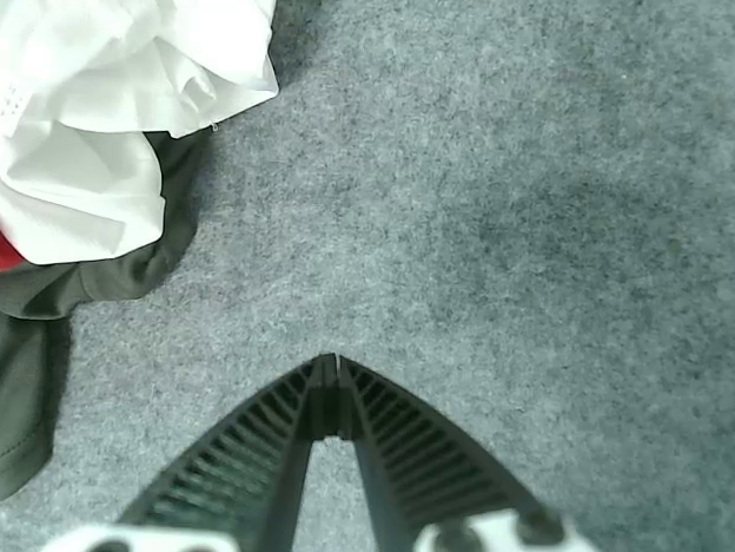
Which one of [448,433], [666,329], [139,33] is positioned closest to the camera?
[448,433]

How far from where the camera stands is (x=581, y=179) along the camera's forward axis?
204 mm

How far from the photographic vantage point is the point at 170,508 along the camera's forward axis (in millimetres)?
82

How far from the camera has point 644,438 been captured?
0.656 feet

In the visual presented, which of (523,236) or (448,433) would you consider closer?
(448,433)

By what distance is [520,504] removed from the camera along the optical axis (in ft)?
0.264

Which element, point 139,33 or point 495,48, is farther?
point 495,48

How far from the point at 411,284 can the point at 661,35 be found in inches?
5.18

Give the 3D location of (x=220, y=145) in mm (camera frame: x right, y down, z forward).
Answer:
(-61, -54, 222)

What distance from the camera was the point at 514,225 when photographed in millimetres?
207

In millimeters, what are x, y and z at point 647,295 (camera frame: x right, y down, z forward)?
(105, 7, 201)

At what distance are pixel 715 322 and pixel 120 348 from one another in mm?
237

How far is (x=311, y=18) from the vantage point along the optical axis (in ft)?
0.710

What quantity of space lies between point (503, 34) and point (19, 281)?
8.06 inches

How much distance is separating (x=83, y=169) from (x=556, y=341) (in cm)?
17.6

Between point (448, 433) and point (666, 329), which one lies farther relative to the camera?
point (666, 329)

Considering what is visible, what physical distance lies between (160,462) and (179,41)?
16.7 cm

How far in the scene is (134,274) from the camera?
0.208m

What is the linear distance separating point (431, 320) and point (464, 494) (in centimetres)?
12.9

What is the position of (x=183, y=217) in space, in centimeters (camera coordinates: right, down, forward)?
(-7.6, -2.4, 21.8)

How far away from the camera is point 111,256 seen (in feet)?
0.624

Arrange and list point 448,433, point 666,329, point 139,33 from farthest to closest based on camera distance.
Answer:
1. point 666,329
2. point 139,33
3. point 448,433

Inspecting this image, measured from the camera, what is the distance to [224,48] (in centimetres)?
17.9
